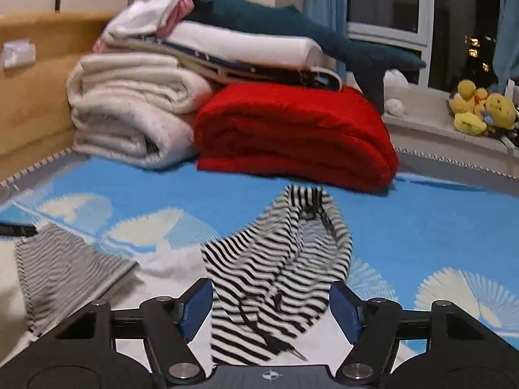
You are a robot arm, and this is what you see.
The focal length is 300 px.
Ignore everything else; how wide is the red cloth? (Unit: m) 0.25
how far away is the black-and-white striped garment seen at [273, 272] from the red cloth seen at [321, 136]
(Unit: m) 0.40
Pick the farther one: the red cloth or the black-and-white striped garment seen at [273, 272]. red cloth
